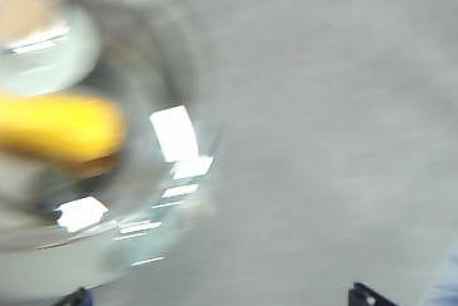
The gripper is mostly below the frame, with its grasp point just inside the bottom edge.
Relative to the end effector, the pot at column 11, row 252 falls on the left.
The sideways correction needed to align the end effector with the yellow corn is 4 in to the left.
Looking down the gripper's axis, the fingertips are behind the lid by 9 in.
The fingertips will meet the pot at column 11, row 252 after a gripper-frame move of 5 in to the left, 3 in down and 7 in forward.
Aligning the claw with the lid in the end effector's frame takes 4 in to the left and 1 in up.
